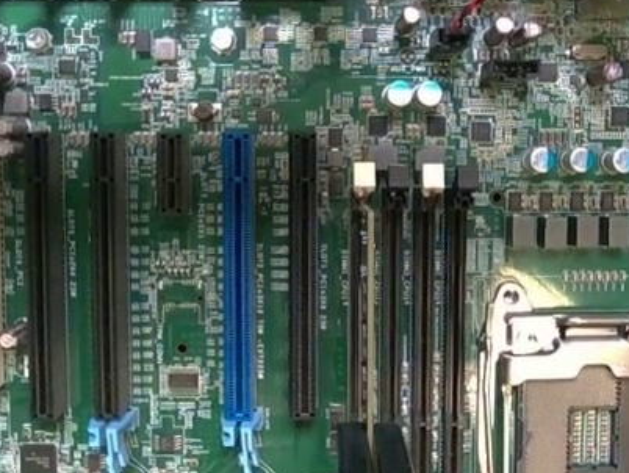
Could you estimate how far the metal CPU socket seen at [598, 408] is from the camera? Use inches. Depth: 8 in.
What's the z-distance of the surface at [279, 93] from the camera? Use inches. Maybe 8 in.
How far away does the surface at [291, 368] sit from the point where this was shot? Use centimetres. Around 20 cm.
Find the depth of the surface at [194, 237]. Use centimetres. 20 cm.
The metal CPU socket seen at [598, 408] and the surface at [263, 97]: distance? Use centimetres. Estimated: 15 cm.
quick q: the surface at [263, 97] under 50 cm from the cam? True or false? true
